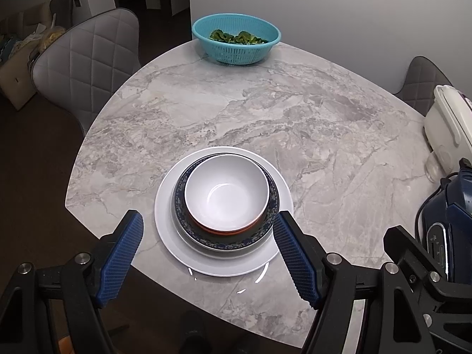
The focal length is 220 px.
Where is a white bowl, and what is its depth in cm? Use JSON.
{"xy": [227, 192], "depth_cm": 31.4}
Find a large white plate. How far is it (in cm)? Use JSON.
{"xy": [168, 231], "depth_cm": 31.3}
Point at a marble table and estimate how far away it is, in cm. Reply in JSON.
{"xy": [250, 107], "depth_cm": 48.4}
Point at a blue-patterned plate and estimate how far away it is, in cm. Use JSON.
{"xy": [264, 231], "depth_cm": 27.1}
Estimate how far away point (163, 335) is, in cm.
79.7
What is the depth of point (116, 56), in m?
0.718
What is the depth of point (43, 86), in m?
0.497
